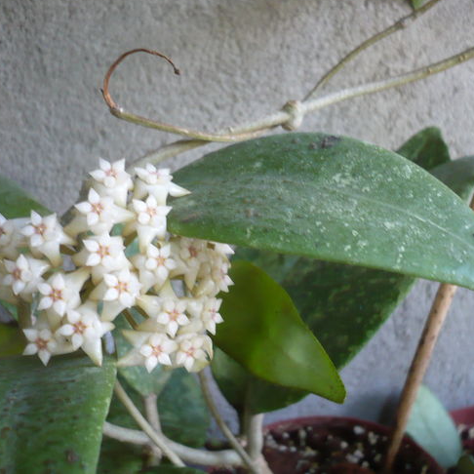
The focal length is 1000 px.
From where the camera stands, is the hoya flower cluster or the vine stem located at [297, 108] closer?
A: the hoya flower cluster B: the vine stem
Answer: A
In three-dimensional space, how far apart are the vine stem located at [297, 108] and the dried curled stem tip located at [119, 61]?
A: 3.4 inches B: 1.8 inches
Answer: A
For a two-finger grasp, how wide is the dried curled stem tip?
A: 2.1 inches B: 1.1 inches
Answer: B
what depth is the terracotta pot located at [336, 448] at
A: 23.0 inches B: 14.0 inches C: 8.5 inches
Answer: A
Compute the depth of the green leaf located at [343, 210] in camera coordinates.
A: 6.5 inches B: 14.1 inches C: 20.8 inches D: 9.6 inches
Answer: B
